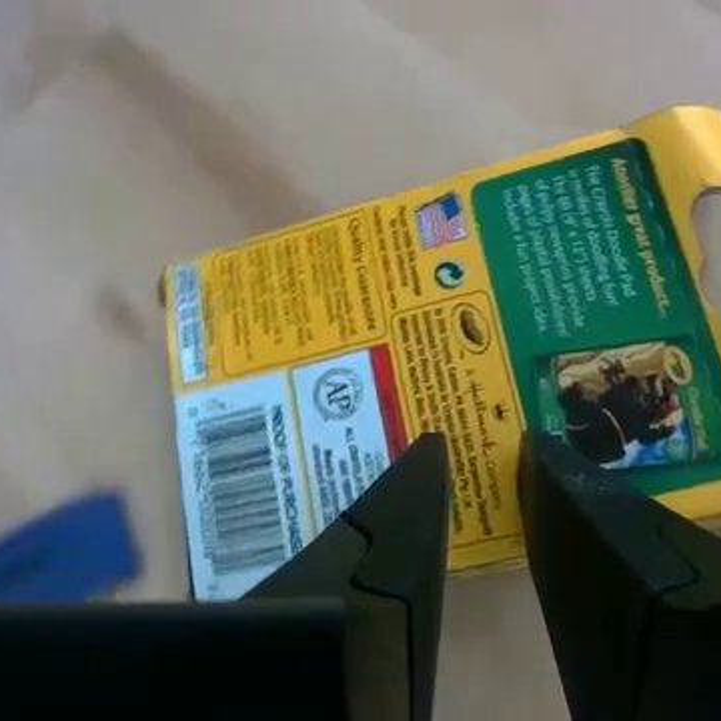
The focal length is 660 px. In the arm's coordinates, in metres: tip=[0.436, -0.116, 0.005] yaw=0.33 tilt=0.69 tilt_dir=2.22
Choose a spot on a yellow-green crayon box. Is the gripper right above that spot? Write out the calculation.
Yellow-green crayon box: at (457, 351)
Going straight down, the gripper lands at: (494, 466)
Gap right in the image ≈ -0.006 m
Gap up in the image ≈ 0.020 m
Image right, in the arm's axes = (cos(yaw), sin(yaw)) = (cos(0.33), sin(0.33)) = (0.946, 0.324)
Image up, in the arm's axes = (-sin(yaw), cos(yaw)) = (-0.324, 0.946)
Move = gap right × image right + gap up × image up = -0.006 × (0.946, 0.324) + 0.020 × (-0.324, 0.946) = (-0.012, 0.017) m
Goal = tip + move = (0.436, -0.116) + (-0.012, 0.017) = (0.424, -0.099) m
Distance to move = √((-0.012)² + 0.017²) = 0.021 m
Lined up (within 0.02 m)? 0.021 ≥ 0.02, so no
